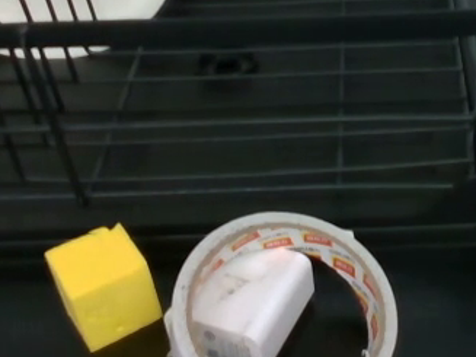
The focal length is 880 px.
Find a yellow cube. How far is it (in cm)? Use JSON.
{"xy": [99, 271], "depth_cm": 38.6}
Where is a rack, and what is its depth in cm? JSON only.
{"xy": [313, 82], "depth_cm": 54.1}
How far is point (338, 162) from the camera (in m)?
0.479
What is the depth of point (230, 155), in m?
0.488
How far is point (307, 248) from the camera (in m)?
0.408
